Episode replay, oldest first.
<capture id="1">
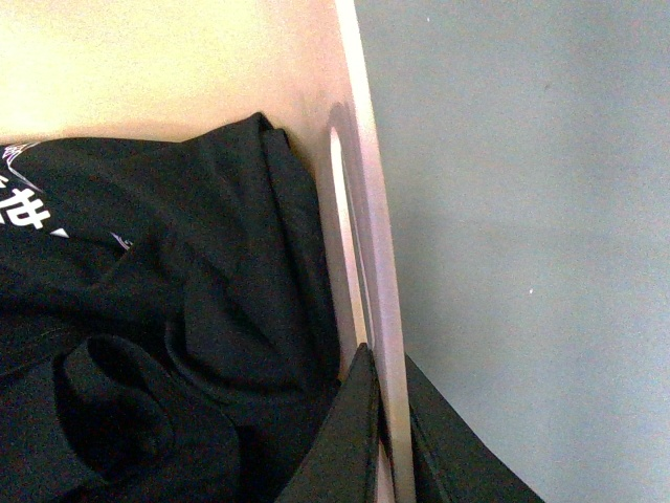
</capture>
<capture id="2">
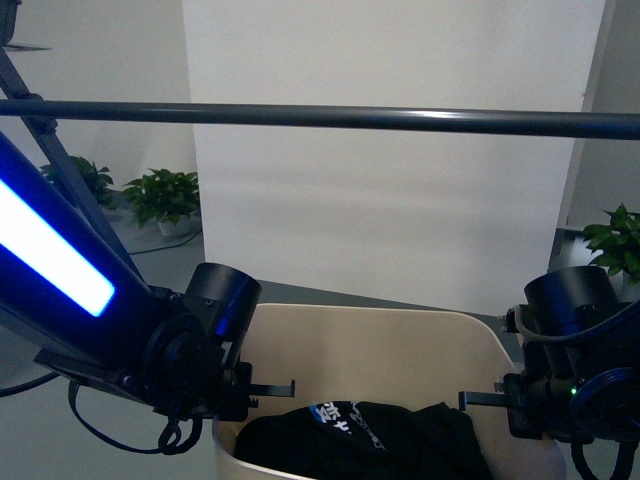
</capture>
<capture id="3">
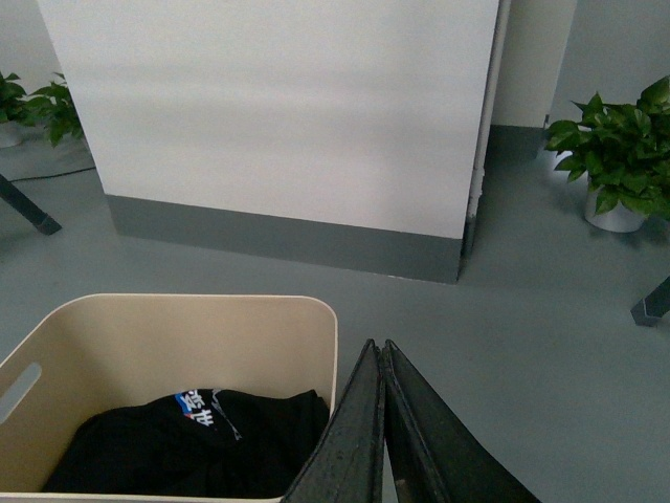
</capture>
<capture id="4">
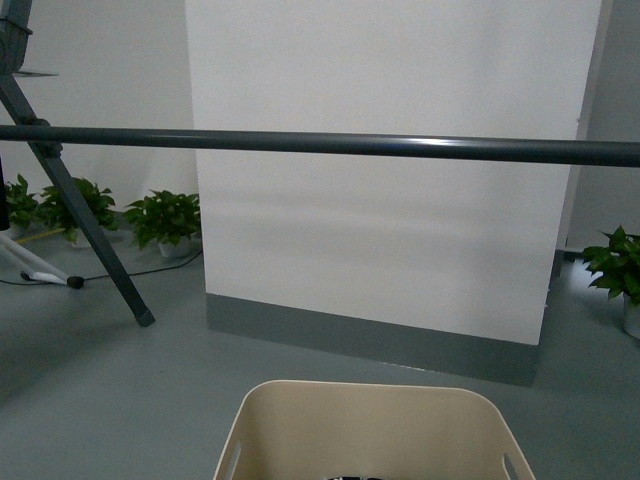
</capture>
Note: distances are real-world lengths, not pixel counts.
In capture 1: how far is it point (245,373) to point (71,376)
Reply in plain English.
The vector from point (245,373) to point (71,376) has a length of 84 mm.

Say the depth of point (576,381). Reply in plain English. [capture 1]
The estimated depth of point (576,381) from the camera is 334 mm.

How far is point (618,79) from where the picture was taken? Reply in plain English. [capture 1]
From where the picture was taken, point (618,79) is about 397 mm away.

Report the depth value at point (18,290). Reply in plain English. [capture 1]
Looking through the camera, point (18,290) is about 221 mm away.

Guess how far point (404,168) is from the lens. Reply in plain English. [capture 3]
The range from the camera to point (404,168) is 794 mm.

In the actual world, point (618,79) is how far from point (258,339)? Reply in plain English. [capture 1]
Taking depth into account, point (618,79) and point (258,339) are 423 mm apart.

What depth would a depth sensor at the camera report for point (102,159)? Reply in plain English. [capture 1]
The estimated depth of point (102,159) from the camera is 219 mm.

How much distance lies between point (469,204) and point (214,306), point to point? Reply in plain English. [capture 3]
Measured point to point, point (469,204) and point (214,306) are 553 mm apart.

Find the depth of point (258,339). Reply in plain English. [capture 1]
The range from the camera to point (258,339) is 195 mm.

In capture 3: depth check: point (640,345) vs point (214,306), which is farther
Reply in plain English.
When point (640,345) and point (214,306) are compared by camera distance, the farther is point (640,345).

